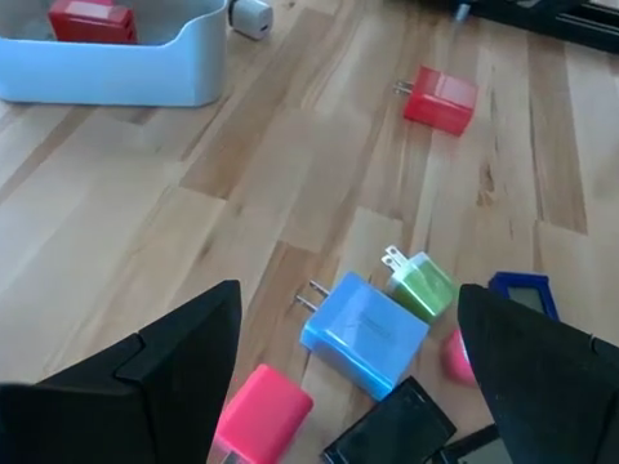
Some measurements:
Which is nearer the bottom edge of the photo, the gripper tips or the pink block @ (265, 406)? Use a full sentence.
The pink block @ (265, 406) is nearer the bottom of the photo than the gripper tips.
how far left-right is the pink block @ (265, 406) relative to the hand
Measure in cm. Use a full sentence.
The left-right offset of the pink block @ (265, 406) with respect to the end effector is 3.2 cm to the left.
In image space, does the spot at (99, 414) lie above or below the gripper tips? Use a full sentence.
In the shot, the spot at (99, 414) is below the gripper tips.
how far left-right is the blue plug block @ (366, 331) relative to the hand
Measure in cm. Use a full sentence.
The left-right offset of the blue plug block @ (366, 331) with respect to the end effector is 1.9 cm to the right.
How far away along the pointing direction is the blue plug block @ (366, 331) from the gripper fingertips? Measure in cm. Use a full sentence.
Looking down the gripper's axis, the fingertips are behind the blue plug block @ (366, 331) by 9.8 cm.
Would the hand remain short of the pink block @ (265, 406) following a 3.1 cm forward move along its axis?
yep
